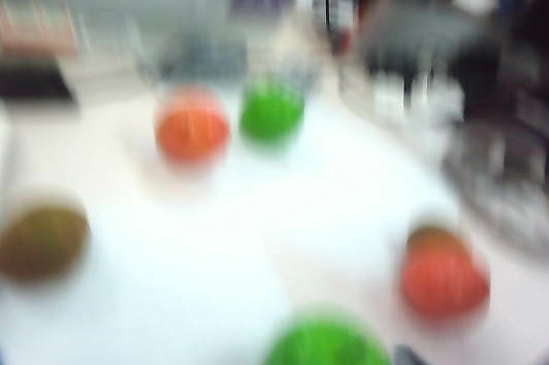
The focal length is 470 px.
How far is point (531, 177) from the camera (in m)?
0.71
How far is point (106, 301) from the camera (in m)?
0.34
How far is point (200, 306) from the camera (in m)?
0.37
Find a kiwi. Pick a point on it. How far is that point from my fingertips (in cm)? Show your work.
Where the fingertips would meet: at (194, 351), depth ≈ 9.5 cm
Kiwi: at (41, 244), depth ≈ 30.8 cm
Ahead = object depth - fingertip depth = 30.8 - 9.5 = 21.3 cm
Right of the fingertips ≈ -12.1 cm
Down from the fingertips ≈ 1.5 cm
Total distance = sqrt(ahead^2 + right^2 + down^2) = sqrt(21.3^2 + (-12.1)^2 + 1.5^2) = 24.5 cm
